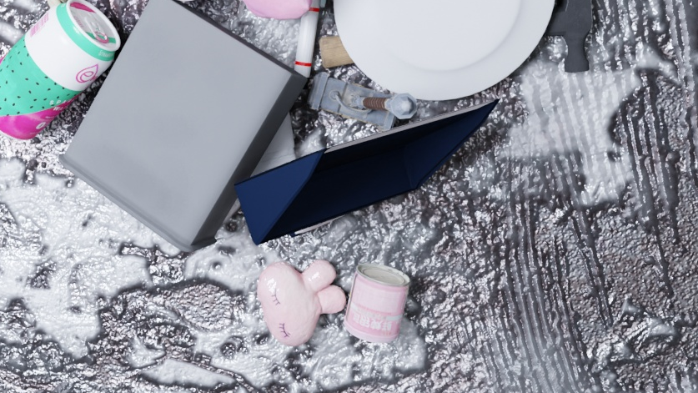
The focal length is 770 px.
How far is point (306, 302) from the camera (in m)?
0.909
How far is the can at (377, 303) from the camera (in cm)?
92.2
